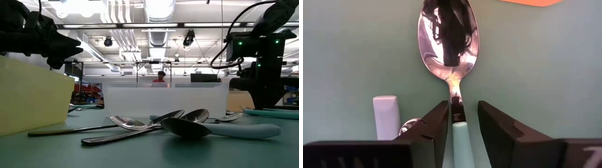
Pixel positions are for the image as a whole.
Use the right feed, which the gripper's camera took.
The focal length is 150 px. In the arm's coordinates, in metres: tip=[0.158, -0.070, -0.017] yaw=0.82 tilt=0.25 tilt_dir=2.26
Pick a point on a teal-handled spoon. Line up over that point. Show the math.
Teal-handled spoon: at (449, 34)
Going straight down, the gripper lands at: (467, 109)
Gap right in the picture ≈ -0.014 m
Gap up in the picture ≈ 0.050 m
Picture right, in the arm's axes = (cos(yaw), sin(yaw)) = (cos(0.82), sin(0.82)) = (0.682, 0.731)
Picture up, in the arm's axes = (-sin(yaw), cos(yaw)) = (-0.731, 0.682)
Move = gap right × picture right + gap up × picture up = -0.014 × (0.682, 0.731) + 0.050 × (-0.731, 0.682) = (-0.046, 0.024) m
New position = tip + move = (0.158, -0.070) + (-0.046, 0.024) = (0.112, -0.046) m
Distance to move = √((-0.046)² + 0.024²) = 0.052 m
Already lined up (within 0.02 m)? 0.052 ≥ 0.02, so no
